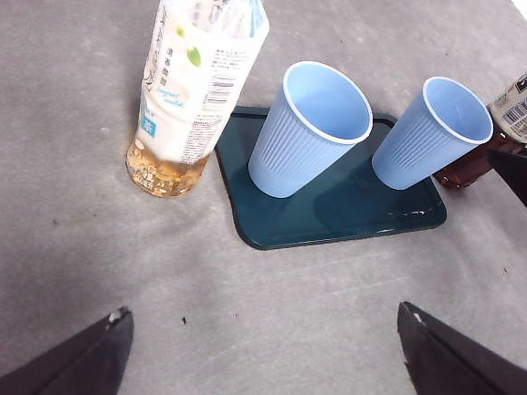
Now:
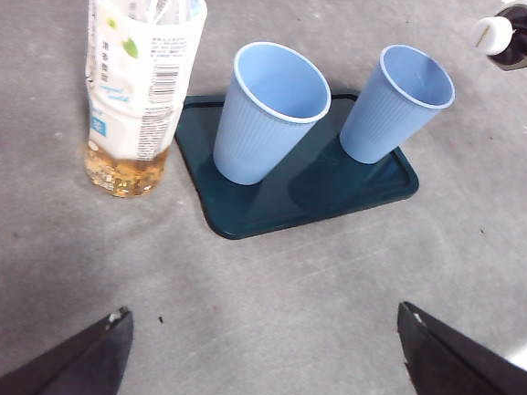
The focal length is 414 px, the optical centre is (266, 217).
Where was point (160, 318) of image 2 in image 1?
[183, 319]
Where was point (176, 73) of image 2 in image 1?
[232, 84]
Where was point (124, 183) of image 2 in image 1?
[162, 183]
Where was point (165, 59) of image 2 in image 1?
[225, 70]
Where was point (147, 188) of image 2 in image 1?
[183, 190]
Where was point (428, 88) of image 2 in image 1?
[466, 122]
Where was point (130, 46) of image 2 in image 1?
[194, 54]
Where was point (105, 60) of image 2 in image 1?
[167, 65]
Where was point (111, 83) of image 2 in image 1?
[169, 87]
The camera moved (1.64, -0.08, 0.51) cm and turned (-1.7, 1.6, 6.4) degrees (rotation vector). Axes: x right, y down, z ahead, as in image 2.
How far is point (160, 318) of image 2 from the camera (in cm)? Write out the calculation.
In image 1: (183, 319)
Lens distortion: small
Corrected for the turn = (183, 319) rotated by (1.7, -1.6, -6.4) degrees = (183, 316)
Parallax in x = 183 − 160 = 23 px
Pixels from centre = 183 − 266 = -83 px
Depth = (focal length × move right − pixels from centre × move ahead) ÷ parallax = (414 × 1.64 − (-83) × 0.51) ÷ 23 = (678.96 − (-42.33)) ÷ 23 = 721.29 ÷ 23 = 31.4 cm
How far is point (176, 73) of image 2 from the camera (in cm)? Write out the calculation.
In image 1: (232, 84)
Lens distortion: small
Corrected for the turn = (232, 84) rotated by (1.7, -1.6, -6.4) degrees = (204, 75)
Parallax in x = 204 − 176 = 28 px
Pixels from centre = 204 − 266 = -62 px
Depth = (focal length × move right − pixels from centre × move ahead) ÷ parallax = (414 × 1.64 − (-62) × 0.51) ÷ 28 = (678.96 − (-31.62)) ÷ 28 = 710.58 ÷ 28 = 25.4 cm
